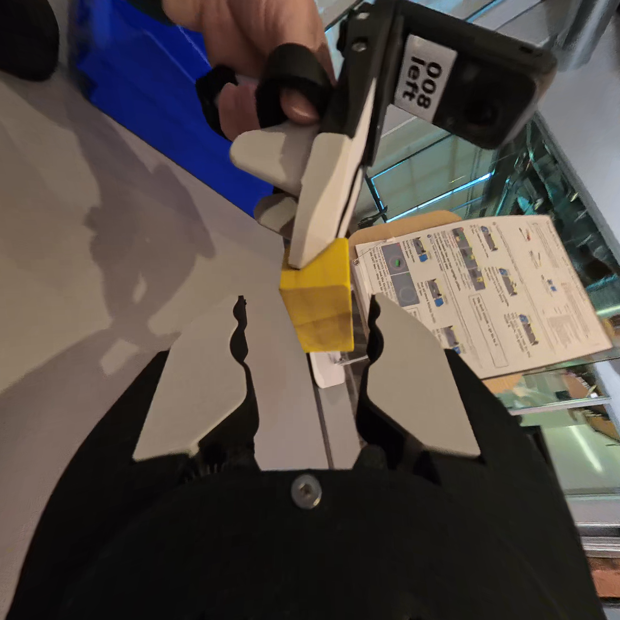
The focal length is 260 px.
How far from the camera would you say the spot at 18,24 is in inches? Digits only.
8.1
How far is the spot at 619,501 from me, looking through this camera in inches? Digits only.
106.5
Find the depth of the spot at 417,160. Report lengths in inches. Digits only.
161.0
